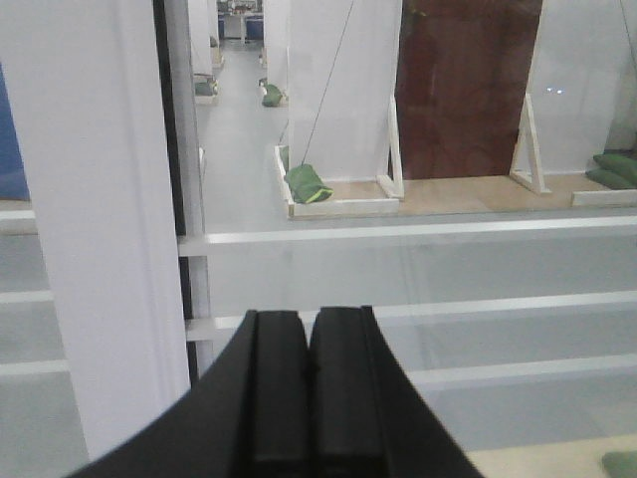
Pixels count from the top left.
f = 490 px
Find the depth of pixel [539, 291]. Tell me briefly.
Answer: 36.5 cm, roughly.
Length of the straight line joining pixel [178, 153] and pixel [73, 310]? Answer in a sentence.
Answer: They're about 12.1 cm apart.
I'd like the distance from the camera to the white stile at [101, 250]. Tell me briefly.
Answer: 30.2 cm from the camera.
